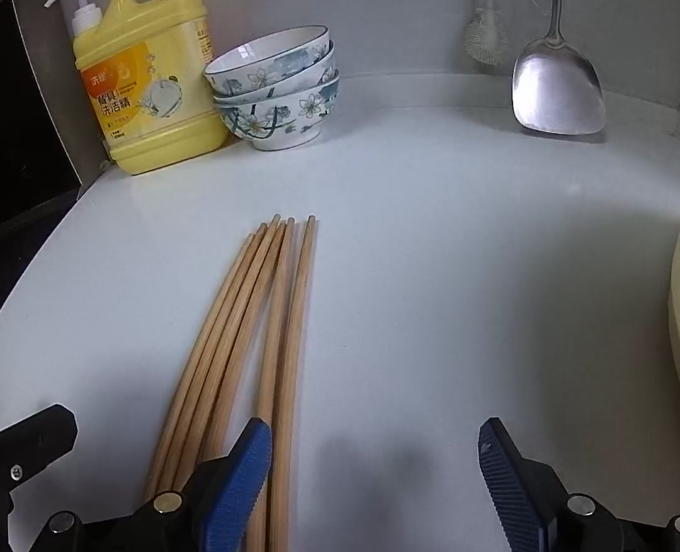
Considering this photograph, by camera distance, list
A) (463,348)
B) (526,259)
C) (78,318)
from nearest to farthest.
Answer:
(463,348) < (526,259) < (78,318)

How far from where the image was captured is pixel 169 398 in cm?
16.7

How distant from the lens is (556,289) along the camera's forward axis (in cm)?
18.1

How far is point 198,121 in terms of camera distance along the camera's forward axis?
34.7 cm

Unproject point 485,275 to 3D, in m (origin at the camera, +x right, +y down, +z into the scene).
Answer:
(0.076, -0.002, 0.195)

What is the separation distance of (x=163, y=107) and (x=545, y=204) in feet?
1.14

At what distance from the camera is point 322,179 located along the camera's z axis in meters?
0.29

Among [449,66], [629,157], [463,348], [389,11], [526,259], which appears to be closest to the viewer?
[463,348]

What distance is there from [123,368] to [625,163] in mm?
424

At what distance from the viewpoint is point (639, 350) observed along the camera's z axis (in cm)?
14.5

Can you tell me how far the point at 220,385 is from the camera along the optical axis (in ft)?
0.55

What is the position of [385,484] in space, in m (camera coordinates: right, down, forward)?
(0.016, 0.075, 0.125)

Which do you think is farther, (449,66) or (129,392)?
(449,66)

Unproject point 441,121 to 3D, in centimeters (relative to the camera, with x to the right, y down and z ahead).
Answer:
(9.7, -15.8, 35.9)

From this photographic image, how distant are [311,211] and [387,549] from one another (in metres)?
0.21

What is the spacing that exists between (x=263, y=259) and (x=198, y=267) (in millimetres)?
47

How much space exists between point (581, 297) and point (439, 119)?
0.25 metres

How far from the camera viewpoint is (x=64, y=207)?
1.279 feet

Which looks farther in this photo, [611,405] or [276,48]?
[276,48]

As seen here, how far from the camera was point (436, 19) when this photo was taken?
331 mm

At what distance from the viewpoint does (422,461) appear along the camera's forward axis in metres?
0.13

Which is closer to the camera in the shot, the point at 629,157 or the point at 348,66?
the point at 629,157

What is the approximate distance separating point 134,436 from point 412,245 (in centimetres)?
18.0
